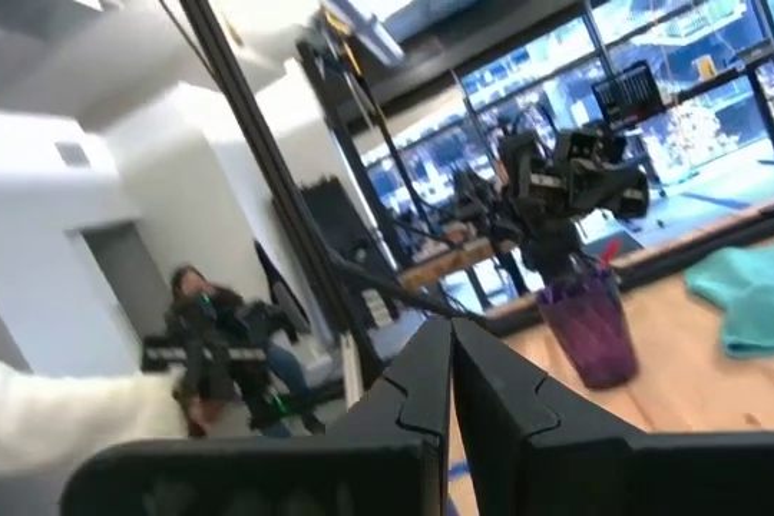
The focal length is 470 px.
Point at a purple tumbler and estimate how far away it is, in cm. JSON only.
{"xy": [581, 308], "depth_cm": 47.9}
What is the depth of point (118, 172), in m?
4.211
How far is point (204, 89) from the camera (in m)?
4.347
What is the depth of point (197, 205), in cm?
411.8
